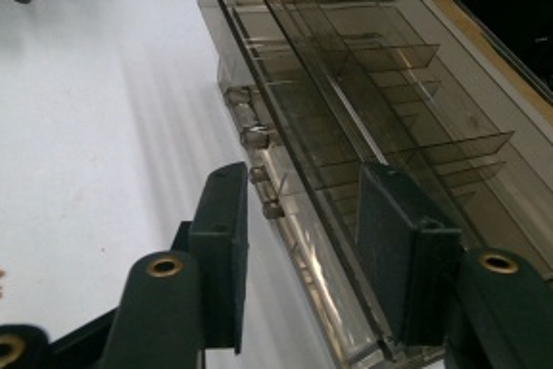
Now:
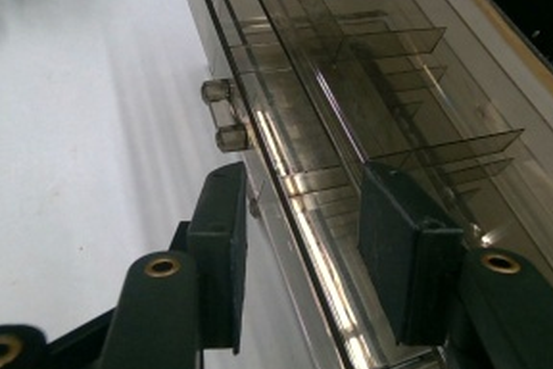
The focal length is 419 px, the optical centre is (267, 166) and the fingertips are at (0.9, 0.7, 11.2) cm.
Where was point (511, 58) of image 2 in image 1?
[498, 74]
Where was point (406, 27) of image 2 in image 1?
[402, 44]
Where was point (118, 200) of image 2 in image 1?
[136, 205]
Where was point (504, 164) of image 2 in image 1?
[496, 167]
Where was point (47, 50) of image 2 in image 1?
[63, 68]
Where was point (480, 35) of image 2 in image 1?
[473, 50]
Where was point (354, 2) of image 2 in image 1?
[354, 24]
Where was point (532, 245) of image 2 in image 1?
[526, 241]
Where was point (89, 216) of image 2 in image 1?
[109, 219]
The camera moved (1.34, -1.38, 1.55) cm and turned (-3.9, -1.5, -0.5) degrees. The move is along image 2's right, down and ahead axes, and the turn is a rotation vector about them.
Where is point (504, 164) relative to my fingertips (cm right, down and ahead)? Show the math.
Match in image 1: (496, 167)
Lens distortion: small
Without the rotation = (496, 167) rotated by (3.9, 1.5, 0.5) degrees = (511, 140)
Shift in y = 140 − 164 = -24 px
Pixels from centre = 140 − 166 = -26 px
Depth = (focal length × move down − pixels from centre × move ahead) / shift = (419 × (-1.38) − (-26) × 1.55) / (-24) = (-578.22 − (-40.3)) / (-24) = -537.92 / (-24) = 22.4 cm
Right of the camera = (x − centre x) × depth / focal length = (504 − 267) × 22.4 / 419 = 12.7 cm
Down from the camera = (y − centre y) × depth / focal length = (164 − 166) × 22.4 / 419 = -0.1 cm
From the fingertips = (right, down, depth) − fingertips = (12.7, -0.1, 22.4) − (0.9, 0.7, 11.2) = (11.8, -0.8, 11.2) cm
If I closed now, would that point be between the fingertips? no
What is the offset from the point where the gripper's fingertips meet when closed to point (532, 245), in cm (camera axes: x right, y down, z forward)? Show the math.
Match in image 1: (526, 241)
Lens distortion: small
Without the rotation = (526, 241) rotated by (3.9, 1.5, 0.5) degrees = (538, 215)
Shift in y = 215 − 245 = -30 px
Pixels from centre = 215 − 166 = 49 px
Depth = (focal length × move down − pixels from centre × move ahead) / shift = (419 × (-1.38) − 49 × 1.55) / (-30) = (-578.22 − 75.95) / (-30) = -654.17 / (-30) = 21.8 cm
Right of the camera = (x − centre x) × depth / focal length = (532 − 267) × 21.8 / 419 = 13.8 cm
Down from the camera = (y − centre y) × depth / focal length = (245 − 166) × 21.8 / 419 = 4.1 cm
From the fingertips = (right, down, depth) − fingertips = (13.8, 4.1, 21.8) − (0.9, 0.7, 11.2) = (12.9, 3.4, 10.6) cm
If I closed now, would that point be between the fingertips? no
